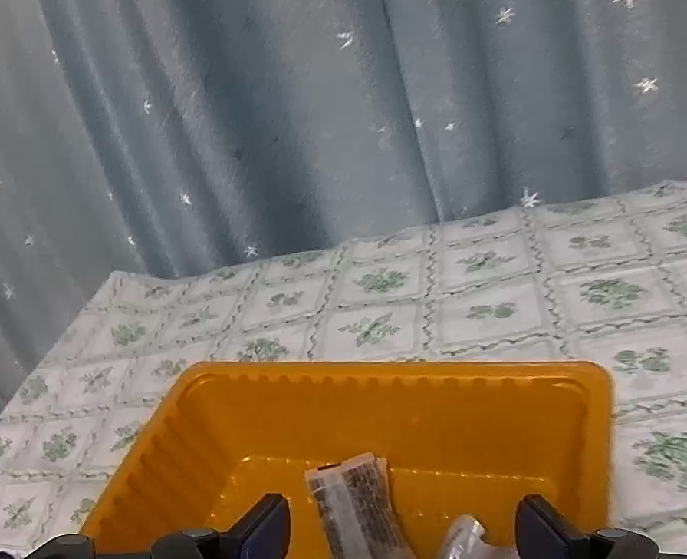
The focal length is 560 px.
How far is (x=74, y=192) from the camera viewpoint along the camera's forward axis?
0.707m

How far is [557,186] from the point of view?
639 mm

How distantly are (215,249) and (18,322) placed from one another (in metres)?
0.381

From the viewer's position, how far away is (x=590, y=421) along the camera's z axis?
0.787ft

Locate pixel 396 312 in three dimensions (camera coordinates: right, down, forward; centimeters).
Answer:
(4.5, 2.8, 48.7)

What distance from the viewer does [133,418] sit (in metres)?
0.478

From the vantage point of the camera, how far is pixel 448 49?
0.560 metres

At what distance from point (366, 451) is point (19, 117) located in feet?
2.086

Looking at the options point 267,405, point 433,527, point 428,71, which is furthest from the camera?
point 428,71

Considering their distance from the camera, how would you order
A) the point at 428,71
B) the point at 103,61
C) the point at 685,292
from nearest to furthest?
the point at 685,292 → the point at 428,71 → the point at 103,61

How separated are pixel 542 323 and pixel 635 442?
0.136 metres

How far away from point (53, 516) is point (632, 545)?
0.448 meters

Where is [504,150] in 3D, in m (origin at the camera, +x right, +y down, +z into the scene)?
(0.180, -0.151, 0.632)

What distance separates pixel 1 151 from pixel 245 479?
60.8 cm

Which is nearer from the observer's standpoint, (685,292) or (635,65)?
(685,292)

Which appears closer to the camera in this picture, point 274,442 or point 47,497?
point 274,442

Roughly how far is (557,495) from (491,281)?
0.777ft

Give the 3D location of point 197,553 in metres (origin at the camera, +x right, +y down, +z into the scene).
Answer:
(-0.024, 0.043, 0.082)

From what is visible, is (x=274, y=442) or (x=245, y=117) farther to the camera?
(x=245, y=117)

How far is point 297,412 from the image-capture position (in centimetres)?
35.0

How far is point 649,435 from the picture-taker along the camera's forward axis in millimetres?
294

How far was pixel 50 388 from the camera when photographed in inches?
22.66

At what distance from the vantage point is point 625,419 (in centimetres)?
31.1
